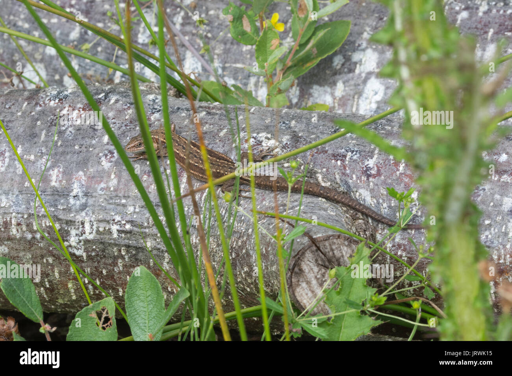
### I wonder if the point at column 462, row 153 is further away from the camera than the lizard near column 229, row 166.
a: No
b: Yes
a

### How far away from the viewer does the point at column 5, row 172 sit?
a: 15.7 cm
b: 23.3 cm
b

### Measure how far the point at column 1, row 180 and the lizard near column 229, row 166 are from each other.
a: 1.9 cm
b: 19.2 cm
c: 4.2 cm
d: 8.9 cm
d

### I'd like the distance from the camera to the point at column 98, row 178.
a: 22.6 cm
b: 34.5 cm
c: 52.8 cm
a

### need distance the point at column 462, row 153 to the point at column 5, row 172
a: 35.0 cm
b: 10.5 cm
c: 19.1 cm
c

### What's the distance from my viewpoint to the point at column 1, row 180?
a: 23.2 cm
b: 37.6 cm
a

